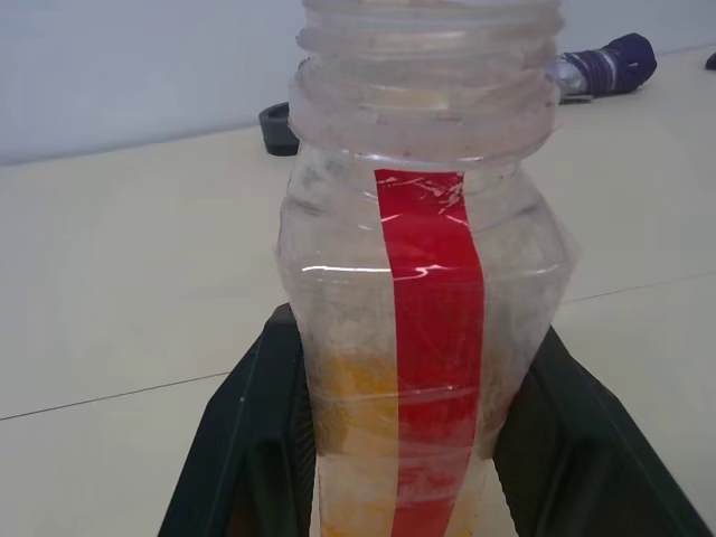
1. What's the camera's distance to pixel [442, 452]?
0.068 meters
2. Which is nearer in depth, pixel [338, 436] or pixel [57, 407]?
Pixel [338, 436]
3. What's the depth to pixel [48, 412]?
0.223 meters
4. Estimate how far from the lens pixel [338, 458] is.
0.071 meters
